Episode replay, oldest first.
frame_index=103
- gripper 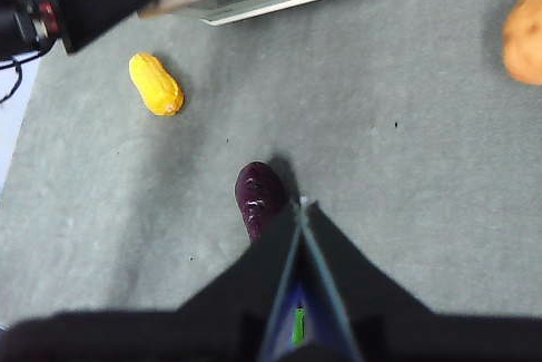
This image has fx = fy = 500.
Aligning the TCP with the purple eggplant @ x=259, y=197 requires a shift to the left.
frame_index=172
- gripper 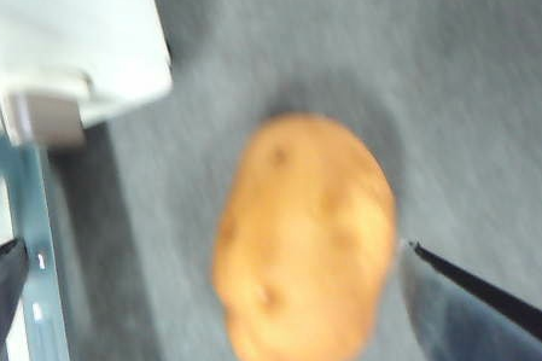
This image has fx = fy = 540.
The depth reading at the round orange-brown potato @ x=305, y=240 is 18.3 cm.
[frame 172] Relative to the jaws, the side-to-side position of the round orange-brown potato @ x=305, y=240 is 2.8 cm to the right.
